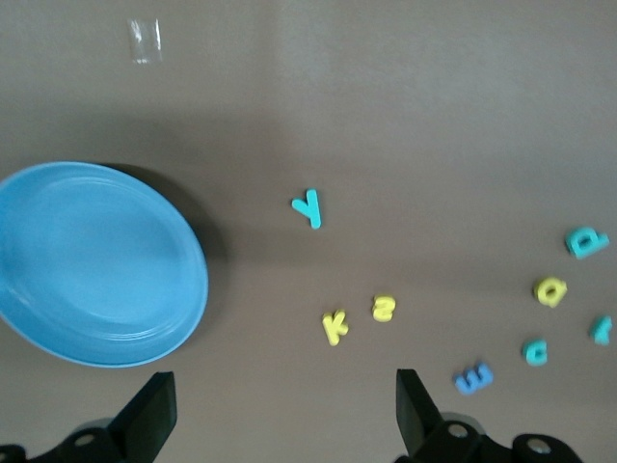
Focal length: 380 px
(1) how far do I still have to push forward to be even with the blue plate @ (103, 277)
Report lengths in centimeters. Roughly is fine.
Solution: 19 centimeters
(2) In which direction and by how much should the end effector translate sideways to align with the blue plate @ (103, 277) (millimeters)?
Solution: left 187 millimeters
